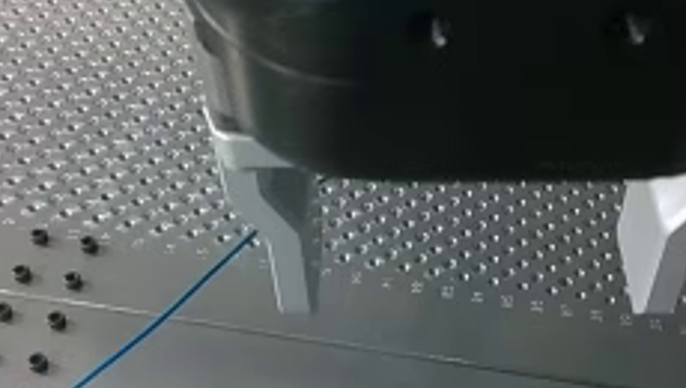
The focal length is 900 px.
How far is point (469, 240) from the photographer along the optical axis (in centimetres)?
61.7

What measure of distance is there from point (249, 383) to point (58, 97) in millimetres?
280

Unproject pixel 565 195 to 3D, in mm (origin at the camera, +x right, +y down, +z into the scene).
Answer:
(163, 1, 658)

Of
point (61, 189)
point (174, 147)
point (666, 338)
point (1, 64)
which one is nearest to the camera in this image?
point (666, 338)

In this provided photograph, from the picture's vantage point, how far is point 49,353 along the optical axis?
517mm

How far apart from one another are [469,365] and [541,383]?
0.045 meters

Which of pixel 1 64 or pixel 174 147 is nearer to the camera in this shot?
pixel 174 147

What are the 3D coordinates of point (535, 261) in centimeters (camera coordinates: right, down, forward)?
(13.1, 4.6, 60.9)

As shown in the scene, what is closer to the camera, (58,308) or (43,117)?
(58,308)

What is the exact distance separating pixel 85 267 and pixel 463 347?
23.7 centimetres

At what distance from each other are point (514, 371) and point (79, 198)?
0.302 meters

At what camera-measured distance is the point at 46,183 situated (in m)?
0.611

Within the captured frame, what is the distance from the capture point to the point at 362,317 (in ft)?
1.834

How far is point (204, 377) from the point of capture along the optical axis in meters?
0.517

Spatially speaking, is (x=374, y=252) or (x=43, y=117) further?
(x=43, y=117)

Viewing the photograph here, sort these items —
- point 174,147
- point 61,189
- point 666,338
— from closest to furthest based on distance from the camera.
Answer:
1. point 666,338
2. point 61,189
3. point 174,147

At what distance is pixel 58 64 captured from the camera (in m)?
0.700

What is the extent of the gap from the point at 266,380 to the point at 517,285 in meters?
0.181

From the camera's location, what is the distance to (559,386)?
537mm

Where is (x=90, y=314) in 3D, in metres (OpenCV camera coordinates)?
(-0.147, 0.071, 0.539)

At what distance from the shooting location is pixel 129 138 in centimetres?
65.2

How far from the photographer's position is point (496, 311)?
57.3 cm

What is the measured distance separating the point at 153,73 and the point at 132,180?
117 mm
